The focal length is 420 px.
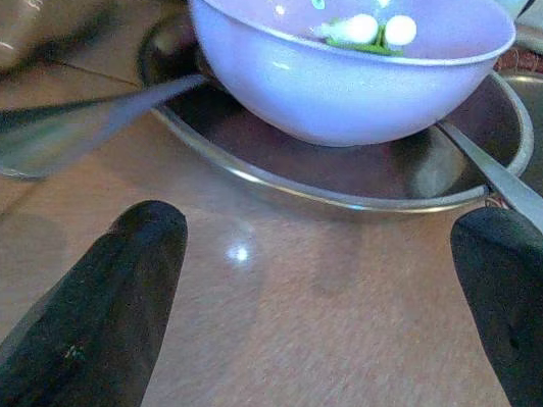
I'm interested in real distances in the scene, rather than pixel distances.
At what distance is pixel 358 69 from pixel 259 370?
0.097 m

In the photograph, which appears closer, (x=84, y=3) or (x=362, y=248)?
(x=362, y=248)

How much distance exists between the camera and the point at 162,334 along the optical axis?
8.5 centimetres

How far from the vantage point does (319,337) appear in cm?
13.5

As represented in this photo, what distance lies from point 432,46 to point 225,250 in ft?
0.459

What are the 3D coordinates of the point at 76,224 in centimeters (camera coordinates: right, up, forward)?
(-6.9, -0.8, 14.9)

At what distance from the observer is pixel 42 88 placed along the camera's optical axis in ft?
0.643

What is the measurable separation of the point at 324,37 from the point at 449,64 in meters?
0.101

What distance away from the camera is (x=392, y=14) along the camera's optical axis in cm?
21.6

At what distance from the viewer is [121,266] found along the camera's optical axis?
0.232 feet

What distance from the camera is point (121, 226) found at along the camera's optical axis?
0.084 metres

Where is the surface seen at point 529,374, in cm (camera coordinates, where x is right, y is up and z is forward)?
(4.4, -2.9, 6.7)

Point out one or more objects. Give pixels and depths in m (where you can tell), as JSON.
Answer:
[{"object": "steel plate", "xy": [371, 179], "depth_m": 0.189}, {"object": "spoon", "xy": [55, 129]}, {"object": "bowl", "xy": [350, 73], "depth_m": 0.126}]

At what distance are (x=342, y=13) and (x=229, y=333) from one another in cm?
17.8

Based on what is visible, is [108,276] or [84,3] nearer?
[108,276]

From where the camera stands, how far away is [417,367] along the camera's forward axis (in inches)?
5.20

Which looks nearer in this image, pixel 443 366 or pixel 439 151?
pixel 443 366

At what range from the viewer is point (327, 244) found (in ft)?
0.524
